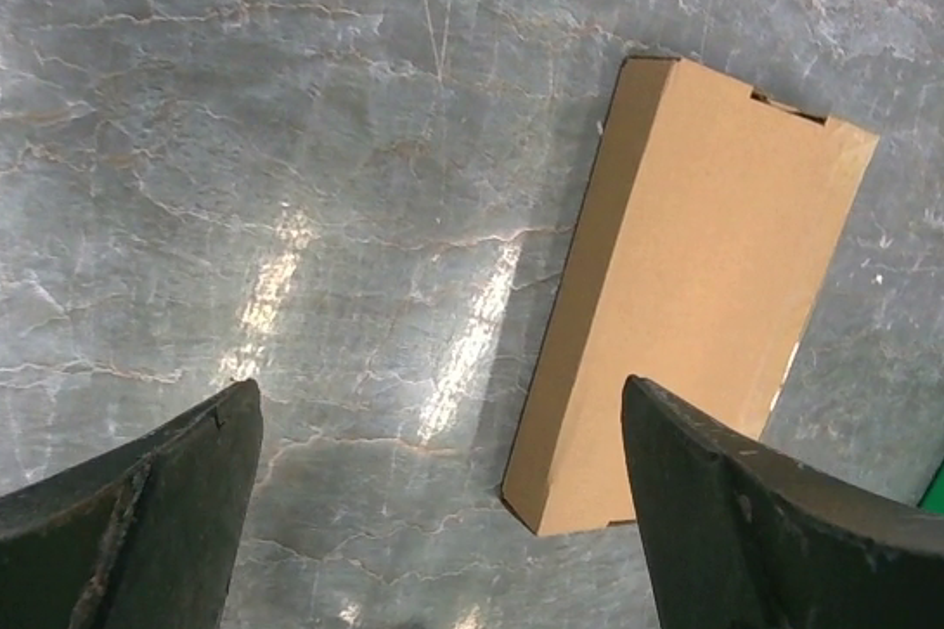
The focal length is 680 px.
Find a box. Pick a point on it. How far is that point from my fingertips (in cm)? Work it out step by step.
Where the fingertips would meet: pixel (438, 395), depth ≈ 14.9 cm
Box: pixel (712, 213), depth ≈ 27.6 cm
Forward = object depth − fingertip depth = 27.6 − 14.9 = 12.7 cm
Right of the fingertips ≈ 11.0 cm
Down from the fingertips ≈ -5.7 cm
Distance = √(forward² + right² + down²) = √(12.7² + 11.0² + (-5.7)²) = 17.7 cm
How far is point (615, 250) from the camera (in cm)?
26.1
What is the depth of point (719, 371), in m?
0.311
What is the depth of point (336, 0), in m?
0.210
